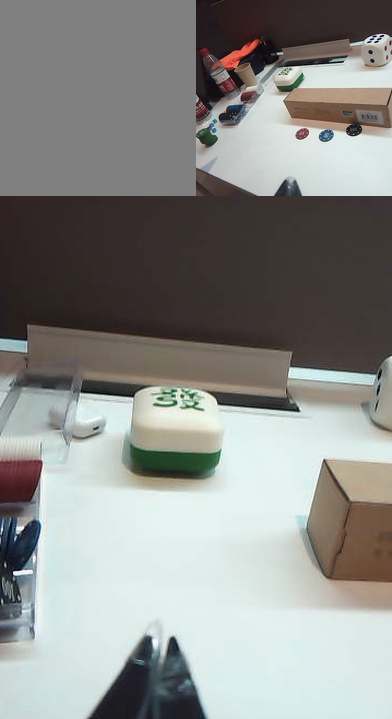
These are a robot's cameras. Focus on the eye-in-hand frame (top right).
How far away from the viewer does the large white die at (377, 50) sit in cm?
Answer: approximately 63.0 cm
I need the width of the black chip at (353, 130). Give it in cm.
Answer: approximately 3.9 cm
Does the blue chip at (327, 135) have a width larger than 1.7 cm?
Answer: yes
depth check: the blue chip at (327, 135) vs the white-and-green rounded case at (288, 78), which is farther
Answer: the white-and-green rounded case
